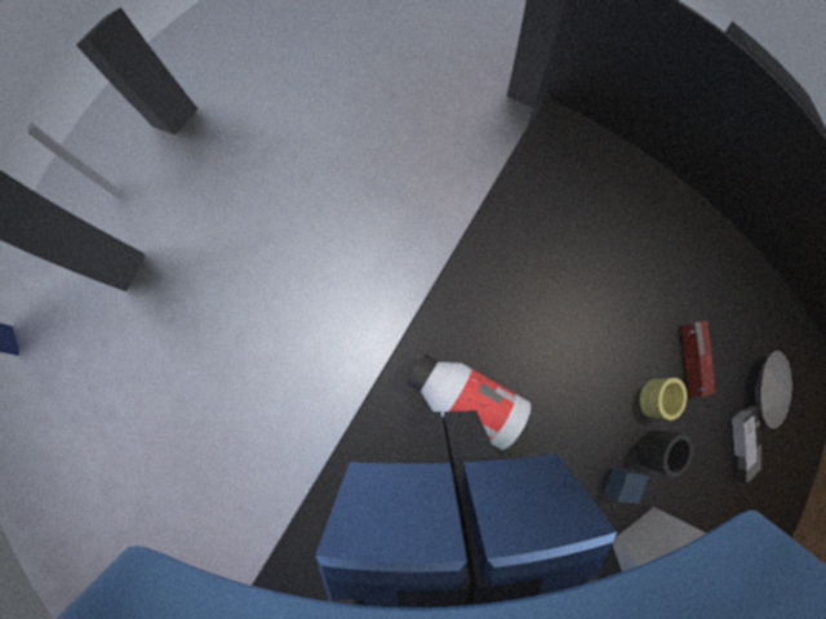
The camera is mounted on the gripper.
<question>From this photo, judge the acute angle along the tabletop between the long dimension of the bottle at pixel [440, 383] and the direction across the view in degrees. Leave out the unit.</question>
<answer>31</answer>
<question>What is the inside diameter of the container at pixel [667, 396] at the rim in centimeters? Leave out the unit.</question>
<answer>3.3</answer>
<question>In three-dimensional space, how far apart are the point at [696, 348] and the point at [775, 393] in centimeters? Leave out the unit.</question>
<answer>22.9</answer>
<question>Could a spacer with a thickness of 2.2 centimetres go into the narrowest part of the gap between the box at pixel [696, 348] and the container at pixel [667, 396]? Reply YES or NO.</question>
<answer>YES.</answer>
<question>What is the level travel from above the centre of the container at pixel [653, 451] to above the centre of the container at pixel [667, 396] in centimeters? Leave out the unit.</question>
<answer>5.5</answer>
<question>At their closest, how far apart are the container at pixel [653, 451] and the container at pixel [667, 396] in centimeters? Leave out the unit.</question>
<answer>1.4</answer>
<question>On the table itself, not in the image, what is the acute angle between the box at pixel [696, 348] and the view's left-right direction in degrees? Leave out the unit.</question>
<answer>86</answer>
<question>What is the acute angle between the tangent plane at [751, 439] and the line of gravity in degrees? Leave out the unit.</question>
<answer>88</answer>
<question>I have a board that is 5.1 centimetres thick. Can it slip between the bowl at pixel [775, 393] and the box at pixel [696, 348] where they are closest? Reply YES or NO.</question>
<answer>YES.</answer>
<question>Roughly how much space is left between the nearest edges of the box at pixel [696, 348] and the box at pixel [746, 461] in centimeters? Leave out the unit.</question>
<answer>8.2</answer>
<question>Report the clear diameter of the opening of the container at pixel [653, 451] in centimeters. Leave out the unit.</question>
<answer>3.3</answer>
